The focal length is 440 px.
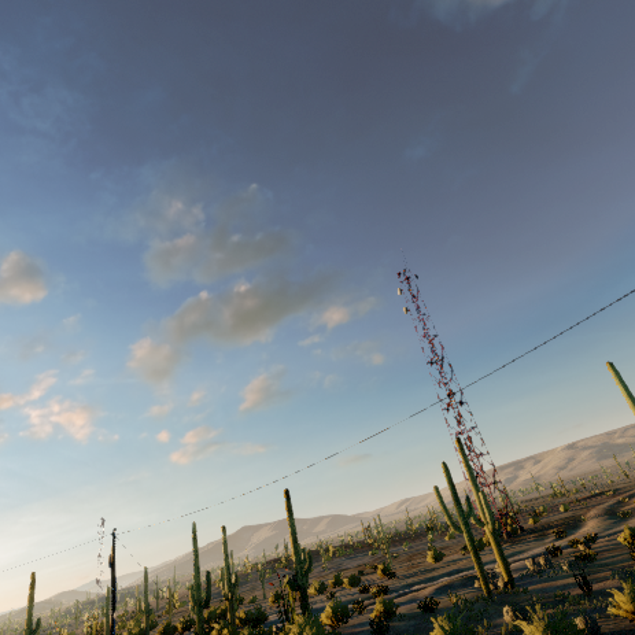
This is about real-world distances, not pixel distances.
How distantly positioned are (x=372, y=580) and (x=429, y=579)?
819 inches

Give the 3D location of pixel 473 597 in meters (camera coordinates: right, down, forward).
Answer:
(10.86, 18.83, 31.01)

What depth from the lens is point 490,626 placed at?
22.9m

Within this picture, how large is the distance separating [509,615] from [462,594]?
1182cm

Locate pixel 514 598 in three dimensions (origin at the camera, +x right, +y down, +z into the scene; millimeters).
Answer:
(12237, 16983, 27644)

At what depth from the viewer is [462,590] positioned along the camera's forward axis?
35195mm

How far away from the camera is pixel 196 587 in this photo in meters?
36.7

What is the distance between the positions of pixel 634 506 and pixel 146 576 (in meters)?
79.1

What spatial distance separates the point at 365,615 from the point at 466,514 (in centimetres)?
1268

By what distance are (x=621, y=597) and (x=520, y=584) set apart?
53.3 feet

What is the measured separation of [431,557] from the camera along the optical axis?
216 feet

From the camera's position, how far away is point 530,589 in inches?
1144

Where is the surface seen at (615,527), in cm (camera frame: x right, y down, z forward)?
(3678, 2551, 5382)

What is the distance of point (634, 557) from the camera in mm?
27145

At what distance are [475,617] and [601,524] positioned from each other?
156 feet

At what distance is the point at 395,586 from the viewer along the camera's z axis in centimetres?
5049

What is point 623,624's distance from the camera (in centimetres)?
1794

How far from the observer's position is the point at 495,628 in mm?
22452
